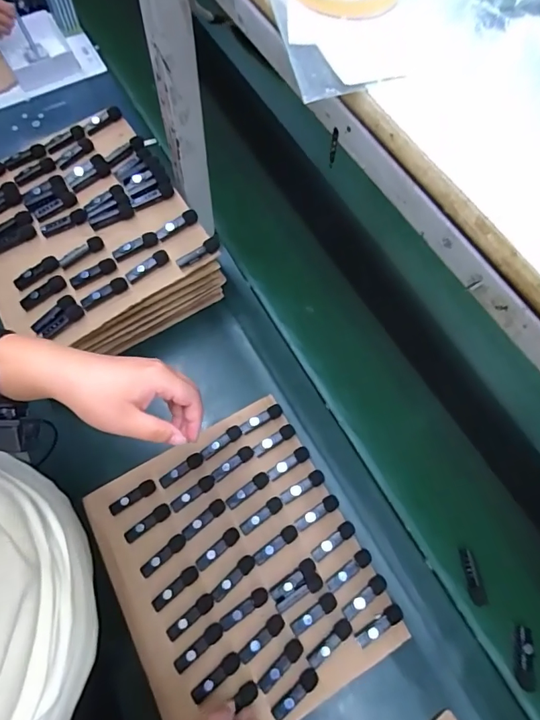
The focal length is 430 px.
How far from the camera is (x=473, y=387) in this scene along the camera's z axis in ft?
2.33

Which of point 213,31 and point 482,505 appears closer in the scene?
point 482,505

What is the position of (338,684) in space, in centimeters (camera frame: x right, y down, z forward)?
(8.2, 38.2, 54.2)

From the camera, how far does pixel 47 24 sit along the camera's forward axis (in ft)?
2.96

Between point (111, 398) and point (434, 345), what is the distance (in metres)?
0.58

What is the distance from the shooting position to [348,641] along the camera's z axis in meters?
0.55

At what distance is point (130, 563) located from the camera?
57.4 cm

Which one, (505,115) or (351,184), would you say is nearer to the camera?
(505,115)

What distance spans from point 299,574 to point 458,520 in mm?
321

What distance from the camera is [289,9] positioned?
29.2cm

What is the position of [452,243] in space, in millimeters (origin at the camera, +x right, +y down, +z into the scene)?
(114, -74, 265)

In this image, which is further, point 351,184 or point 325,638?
point 351,184

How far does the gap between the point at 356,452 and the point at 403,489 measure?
0.289ft

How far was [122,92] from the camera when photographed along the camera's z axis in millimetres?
916

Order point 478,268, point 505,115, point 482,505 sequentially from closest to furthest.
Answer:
point 478,268
point 505,115
point 482,505

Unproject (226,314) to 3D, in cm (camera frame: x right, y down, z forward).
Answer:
(-7.1, -7.9, 70.9)

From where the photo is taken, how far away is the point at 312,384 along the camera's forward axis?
0.69m

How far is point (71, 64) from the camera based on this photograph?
86.9 cm

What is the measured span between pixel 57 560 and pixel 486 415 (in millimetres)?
636

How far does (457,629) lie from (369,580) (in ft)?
0.41

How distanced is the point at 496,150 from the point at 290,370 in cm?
44.3

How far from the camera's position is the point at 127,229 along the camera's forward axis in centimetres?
61.7

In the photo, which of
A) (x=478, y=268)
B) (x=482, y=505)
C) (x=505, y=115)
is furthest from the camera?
(x=482, y=505)
